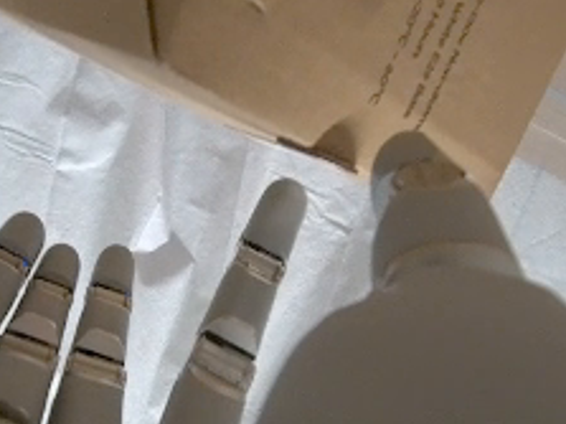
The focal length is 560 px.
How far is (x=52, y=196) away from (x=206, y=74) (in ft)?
1.691

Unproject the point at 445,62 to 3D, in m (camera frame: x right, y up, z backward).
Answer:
(0.037, 0.032, -0.155)

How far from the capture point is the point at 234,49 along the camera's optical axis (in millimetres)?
121

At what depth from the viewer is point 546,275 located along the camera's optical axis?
77.8 cm

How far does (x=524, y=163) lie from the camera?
73.6cm

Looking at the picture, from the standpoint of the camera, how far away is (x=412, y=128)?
157 millimetres

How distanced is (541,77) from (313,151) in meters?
0.072

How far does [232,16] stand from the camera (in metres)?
0.118

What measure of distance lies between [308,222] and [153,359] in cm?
23.5

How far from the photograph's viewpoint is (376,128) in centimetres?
15.0

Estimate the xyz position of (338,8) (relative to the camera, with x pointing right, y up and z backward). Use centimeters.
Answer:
(1.0, 3.8, -13.2)

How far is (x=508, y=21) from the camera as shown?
162 mm

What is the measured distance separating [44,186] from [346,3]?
0.514 meters

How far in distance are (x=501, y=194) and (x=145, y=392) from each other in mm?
469

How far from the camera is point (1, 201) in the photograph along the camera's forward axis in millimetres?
551

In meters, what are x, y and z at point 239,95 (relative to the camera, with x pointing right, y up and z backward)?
(-0.010, 0.022, -0.124)

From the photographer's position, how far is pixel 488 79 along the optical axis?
0.545 ft
